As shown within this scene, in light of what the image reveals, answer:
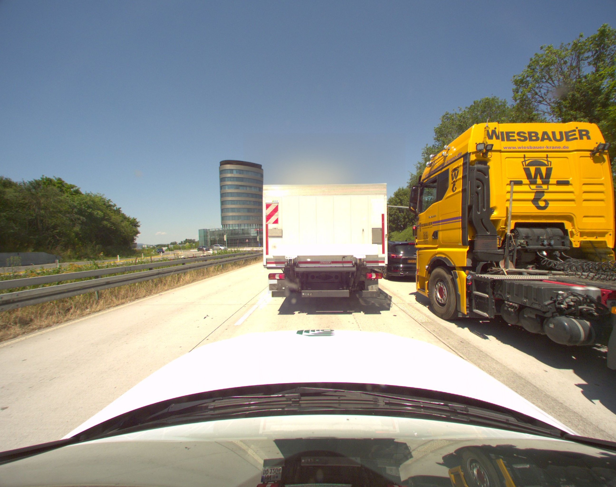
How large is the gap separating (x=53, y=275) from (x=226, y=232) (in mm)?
45784

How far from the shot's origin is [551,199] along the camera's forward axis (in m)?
3.93

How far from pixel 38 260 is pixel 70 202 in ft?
30.7

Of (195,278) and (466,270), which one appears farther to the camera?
(195,278)

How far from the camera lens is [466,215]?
402 centimetres

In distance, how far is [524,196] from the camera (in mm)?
3944

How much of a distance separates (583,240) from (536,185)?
1.38 metres

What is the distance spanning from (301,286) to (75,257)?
1283 inches

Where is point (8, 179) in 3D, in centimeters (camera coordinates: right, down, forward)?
(-2929, -594, 2222)

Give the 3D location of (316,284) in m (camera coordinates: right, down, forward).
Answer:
(0.10, 0.96, 5.34)

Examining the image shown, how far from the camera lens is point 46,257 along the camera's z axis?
854 inches

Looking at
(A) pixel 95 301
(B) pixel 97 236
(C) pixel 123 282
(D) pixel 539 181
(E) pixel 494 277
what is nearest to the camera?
(E) pixel 494 277

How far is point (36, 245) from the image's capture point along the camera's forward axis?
2257 cm

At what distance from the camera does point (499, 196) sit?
398cm

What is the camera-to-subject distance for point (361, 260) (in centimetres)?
476

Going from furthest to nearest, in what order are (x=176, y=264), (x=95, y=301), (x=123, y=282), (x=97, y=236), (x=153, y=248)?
1. (x=153, y=248)
2. (x=97, y=236)
3. (x=176, y=264)
4. (x=123, y=282)
5. (x=95, y=301)

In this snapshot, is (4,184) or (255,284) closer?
(255,284)

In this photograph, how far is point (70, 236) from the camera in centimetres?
2735

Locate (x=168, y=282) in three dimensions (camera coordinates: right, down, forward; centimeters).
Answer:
(-530, 147, 851)

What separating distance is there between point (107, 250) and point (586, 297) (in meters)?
42.3

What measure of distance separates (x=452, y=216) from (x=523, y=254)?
137cm

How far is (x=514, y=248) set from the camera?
388cm

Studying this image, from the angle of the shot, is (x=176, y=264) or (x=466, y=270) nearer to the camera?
(x=466, y=270)
